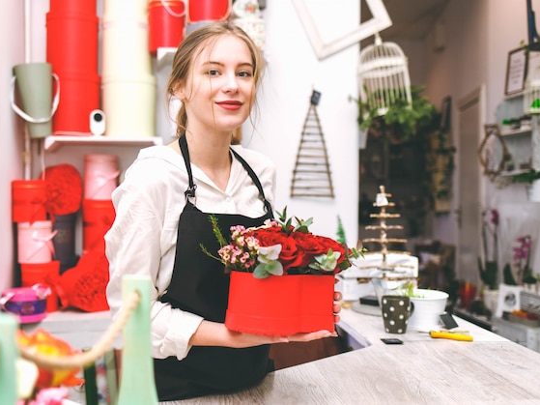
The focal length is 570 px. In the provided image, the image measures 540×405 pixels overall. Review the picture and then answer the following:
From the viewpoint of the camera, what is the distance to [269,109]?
3029 mm

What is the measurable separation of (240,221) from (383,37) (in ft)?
23.5

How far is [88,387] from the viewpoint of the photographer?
2.20 feet

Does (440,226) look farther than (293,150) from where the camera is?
Yes

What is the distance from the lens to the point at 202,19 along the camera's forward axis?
106 inches

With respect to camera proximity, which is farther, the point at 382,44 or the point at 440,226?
the point at 440,226

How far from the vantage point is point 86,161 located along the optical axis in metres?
2.82

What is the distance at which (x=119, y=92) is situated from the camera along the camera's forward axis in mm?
2768

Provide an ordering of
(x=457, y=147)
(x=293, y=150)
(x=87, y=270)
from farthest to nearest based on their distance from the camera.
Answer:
(x=457, y=147), (x=293, y=150), (x=87, y=270)

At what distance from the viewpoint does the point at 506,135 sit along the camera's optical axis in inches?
185

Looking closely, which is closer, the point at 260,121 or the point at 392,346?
the point at 392,346

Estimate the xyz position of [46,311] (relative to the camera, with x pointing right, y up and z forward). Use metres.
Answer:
(-1.00, -0.49, 2.59)

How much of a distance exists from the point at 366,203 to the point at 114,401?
6.79 m

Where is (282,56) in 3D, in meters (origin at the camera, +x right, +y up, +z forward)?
(0.07, 0.77, 3.05)

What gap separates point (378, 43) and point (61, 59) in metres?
1.61

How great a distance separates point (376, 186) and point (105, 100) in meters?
5.52

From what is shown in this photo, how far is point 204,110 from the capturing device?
4.37 feet

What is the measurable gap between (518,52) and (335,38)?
2.27 metres

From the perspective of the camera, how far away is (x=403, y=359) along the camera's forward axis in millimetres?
1553

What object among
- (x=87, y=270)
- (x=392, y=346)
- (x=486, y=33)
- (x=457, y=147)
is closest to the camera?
(x=392, y=346)

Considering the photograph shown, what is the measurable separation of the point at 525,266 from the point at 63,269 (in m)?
3.32

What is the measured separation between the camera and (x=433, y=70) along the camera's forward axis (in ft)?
24.9

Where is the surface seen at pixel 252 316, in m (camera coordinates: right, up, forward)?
(-0.03, -0.21, 1.08)
